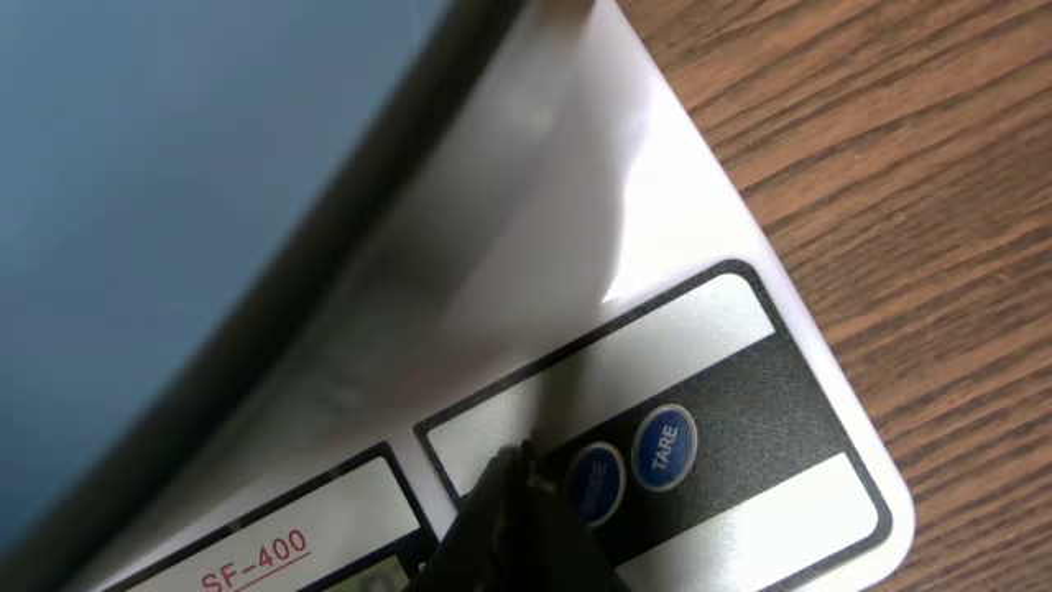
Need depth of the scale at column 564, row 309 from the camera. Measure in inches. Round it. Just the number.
4

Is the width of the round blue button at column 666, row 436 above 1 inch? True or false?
false

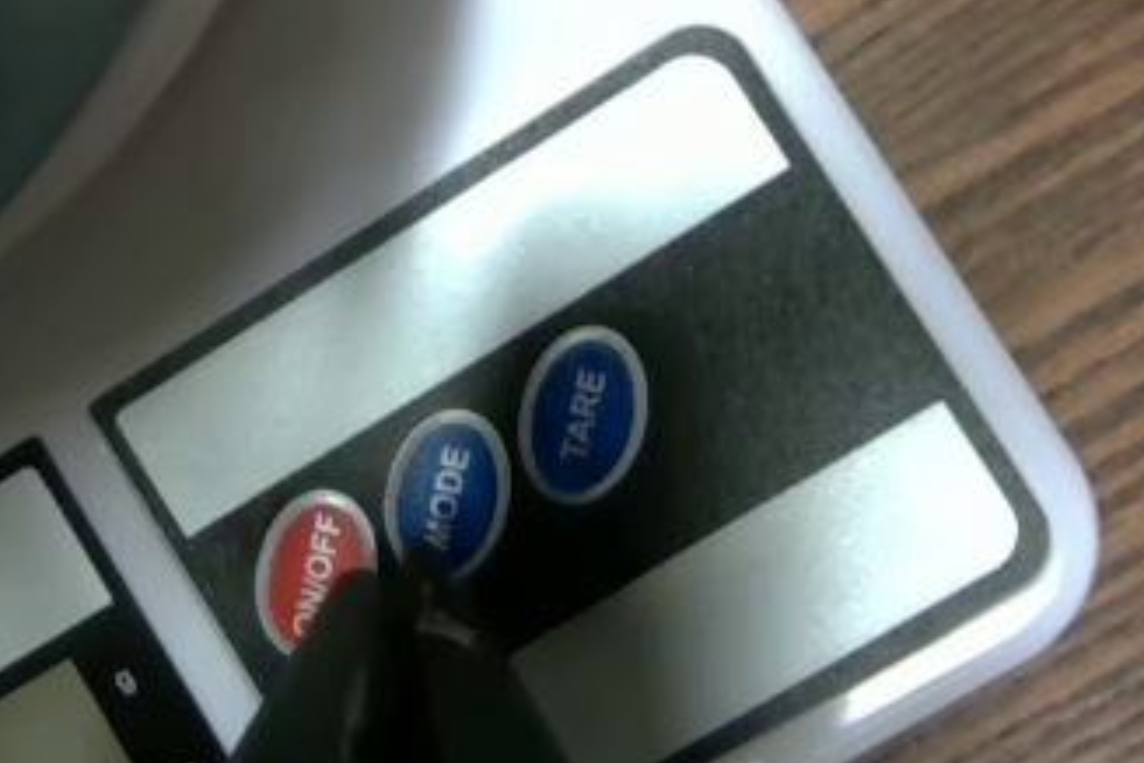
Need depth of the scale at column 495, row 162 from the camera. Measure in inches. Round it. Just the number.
4

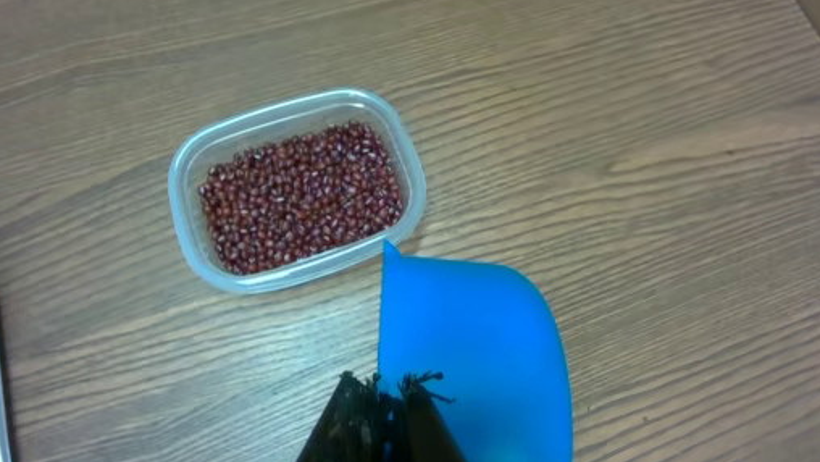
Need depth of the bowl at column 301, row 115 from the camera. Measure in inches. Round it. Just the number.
14

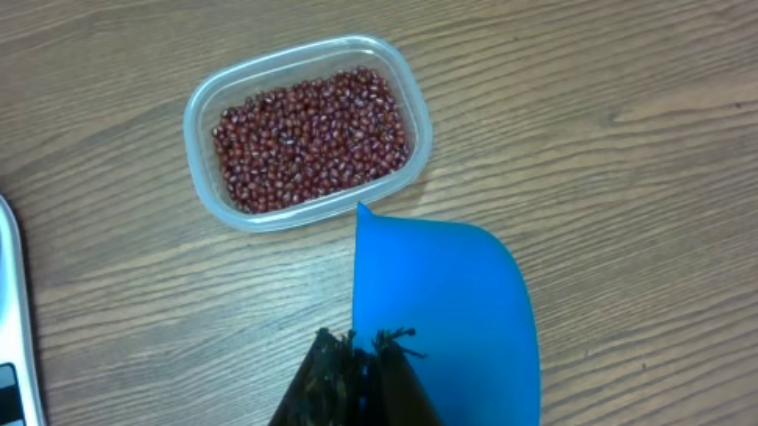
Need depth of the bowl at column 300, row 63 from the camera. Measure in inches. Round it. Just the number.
14

